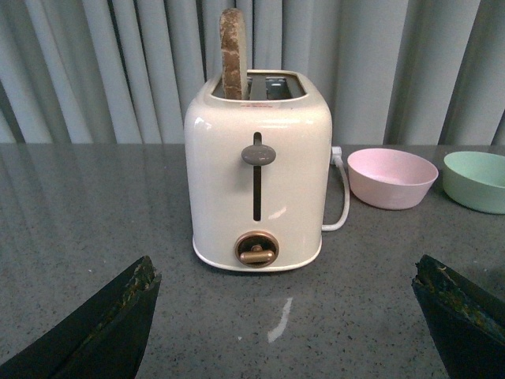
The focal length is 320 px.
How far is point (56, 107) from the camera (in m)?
0.614
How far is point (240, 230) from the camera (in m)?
0.272
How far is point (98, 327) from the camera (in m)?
0.068
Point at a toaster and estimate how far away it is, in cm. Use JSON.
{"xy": [258, 151], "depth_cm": 22.1}
